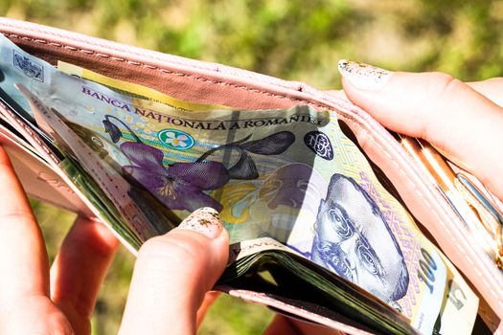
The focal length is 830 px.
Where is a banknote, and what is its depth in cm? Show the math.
Position in the image: (134, 89)
Opposite edges: (57, 66), (226, 108)
Size in the image = √((226 - 57)² + (108 - 66)²) = 174 px
Actual size ≈ 5.2 cm
Depth = focal length × actual size / size in the image = 830 × 5.2 / 174 = 24.8 cm
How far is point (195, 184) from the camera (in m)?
0.283
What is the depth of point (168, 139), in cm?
26.4
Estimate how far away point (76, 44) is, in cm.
24.4
